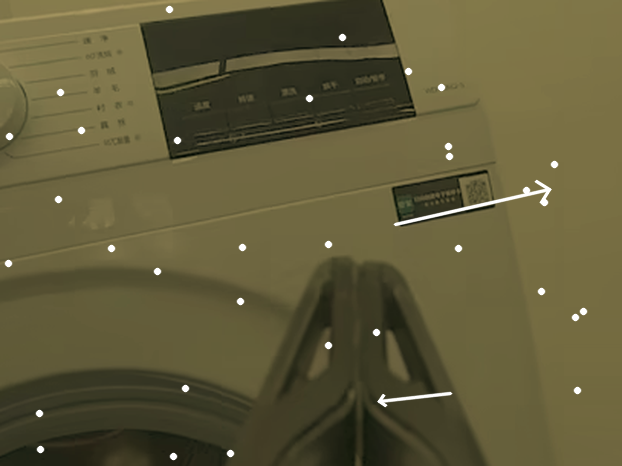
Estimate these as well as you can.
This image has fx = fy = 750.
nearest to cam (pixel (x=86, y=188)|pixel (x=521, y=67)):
Pixel (x=86, y=188)
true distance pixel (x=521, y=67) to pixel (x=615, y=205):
0.25 m
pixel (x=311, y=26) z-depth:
0.44 m
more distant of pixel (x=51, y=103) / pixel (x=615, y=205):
Pixel (x=615, y=205)
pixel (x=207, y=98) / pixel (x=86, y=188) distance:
0.08 m
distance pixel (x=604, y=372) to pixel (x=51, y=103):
0.91 m
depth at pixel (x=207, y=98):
0.42 m
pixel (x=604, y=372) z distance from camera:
1.06 m
